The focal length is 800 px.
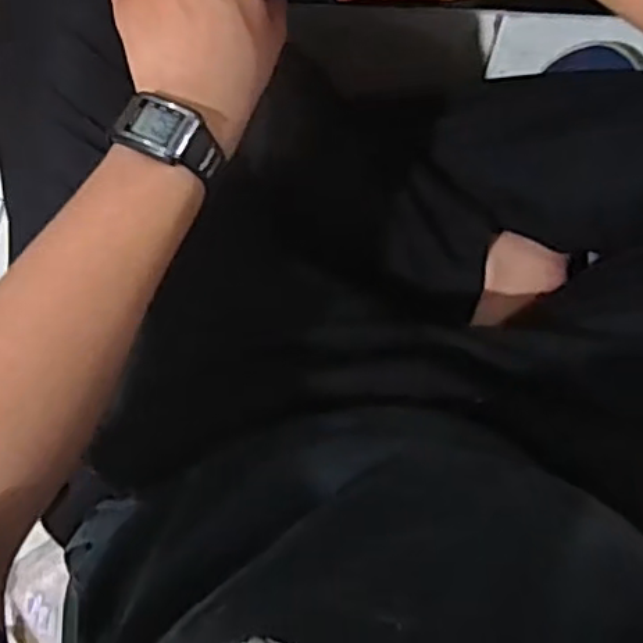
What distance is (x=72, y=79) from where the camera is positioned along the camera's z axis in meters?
0.477

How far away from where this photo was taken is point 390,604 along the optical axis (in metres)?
0.299

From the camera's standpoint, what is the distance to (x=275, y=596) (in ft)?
0.988

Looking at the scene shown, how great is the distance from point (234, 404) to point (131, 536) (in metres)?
0.110

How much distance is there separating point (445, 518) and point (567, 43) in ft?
1.601

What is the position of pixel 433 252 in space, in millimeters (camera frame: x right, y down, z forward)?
(82, -57, 631)

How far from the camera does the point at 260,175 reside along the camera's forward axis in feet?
1.778

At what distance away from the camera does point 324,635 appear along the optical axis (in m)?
0.275

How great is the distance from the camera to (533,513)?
1.316ft

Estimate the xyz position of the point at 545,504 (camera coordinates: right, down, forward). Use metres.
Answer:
(0.101, 0.081, 0.421)

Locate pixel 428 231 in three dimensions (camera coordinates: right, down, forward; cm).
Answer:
(7.8, -7.3, 62.9)

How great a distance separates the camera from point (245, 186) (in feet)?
1.776

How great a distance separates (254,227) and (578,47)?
0.351 metres

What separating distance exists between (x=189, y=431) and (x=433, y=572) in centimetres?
23.0

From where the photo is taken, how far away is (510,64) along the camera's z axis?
29.04 inches

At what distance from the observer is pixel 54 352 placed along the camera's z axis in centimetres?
33.2
